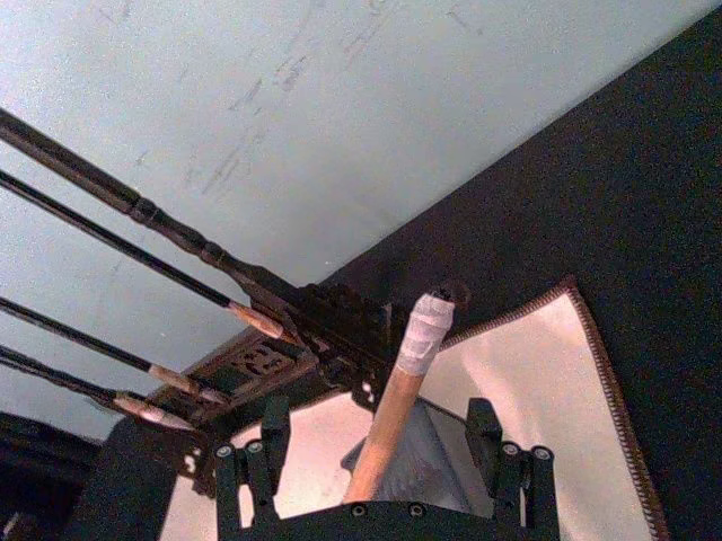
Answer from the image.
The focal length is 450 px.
estimated depth of pixel x=617, y=357 ... 21.7 cm.
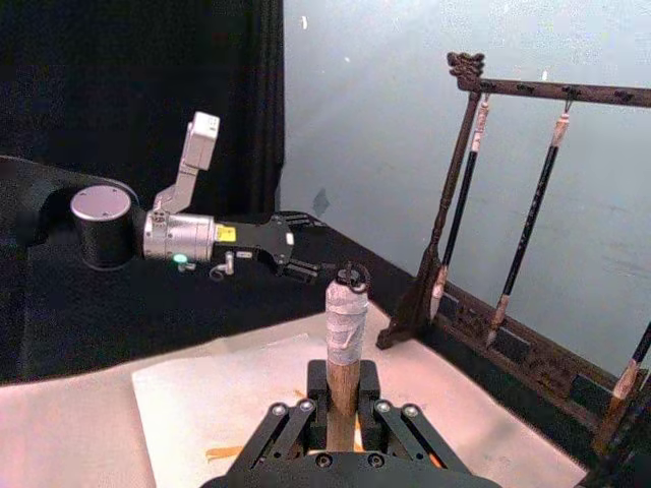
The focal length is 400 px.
estimated depth of pixel x=522, y=169 ... 56.4 cm.
